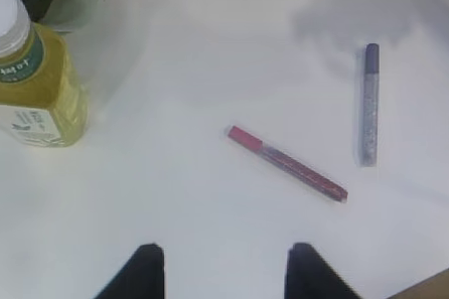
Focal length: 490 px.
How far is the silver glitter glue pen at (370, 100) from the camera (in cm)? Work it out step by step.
Physical span: about 12.9 cm
Opposite edges: (368, 166), (372, 43)
Span in the image = sqrt((372 - 368)^2 + (166 - 43)^2) = 123 px
Distance from the camera = focal length * physical span / span in the image = 490 * 12.9 / 123 = 51.4 cm
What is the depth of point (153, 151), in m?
0.469
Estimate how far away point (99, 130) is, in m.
0.466
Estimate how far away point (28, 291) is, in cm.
42.7
